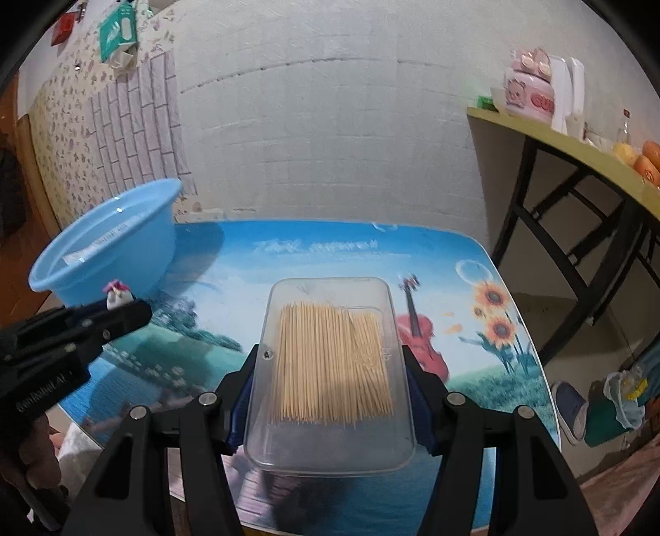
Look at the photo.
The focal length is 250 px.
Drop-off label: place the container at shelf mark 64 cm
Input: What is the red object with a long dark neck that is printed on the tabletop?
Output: It is a picture of a violin.
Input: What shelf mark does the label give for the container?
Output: 64 cm
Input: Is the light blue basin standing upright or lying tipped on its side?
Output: The light blue basin is tipped at an angle, as seen in the photo.
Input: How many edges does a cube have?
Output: 12 edges
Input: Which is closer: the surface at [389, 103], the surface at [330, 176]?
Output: surface at [389, 103]
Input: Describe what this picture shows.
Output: A black gripper is in front of a low table with a colourful printed top, which holds a clear plastic container of thin wooden sticks and a light blue basin, with a white brick-pattern wall behind.
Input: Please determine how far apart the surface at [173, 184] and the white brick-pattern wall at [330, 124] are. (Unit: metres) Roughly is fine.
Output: 0.51
